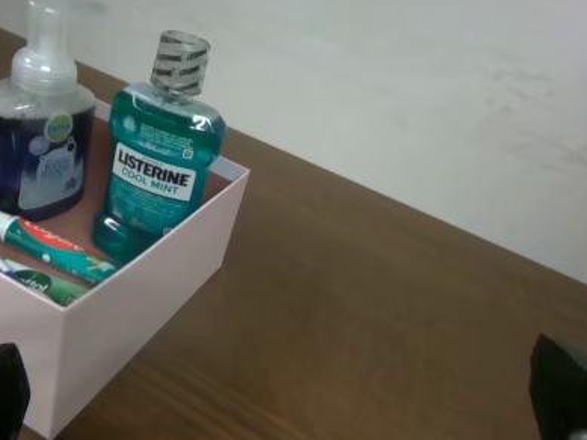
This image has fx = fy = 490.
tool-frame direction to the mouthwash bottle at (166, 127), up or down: down
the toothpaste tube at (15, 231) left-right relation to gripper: left
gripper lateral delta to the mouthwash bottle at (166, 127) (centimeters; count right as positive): -6.1
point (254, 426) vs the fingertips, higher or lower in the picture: lower
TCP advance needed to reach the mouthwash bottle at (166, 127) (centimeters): 22.7
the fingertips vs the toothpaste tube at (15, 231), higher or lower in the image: lower
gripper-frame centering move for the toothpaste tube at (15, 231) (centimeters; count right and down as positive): (-17.5, 9.8)
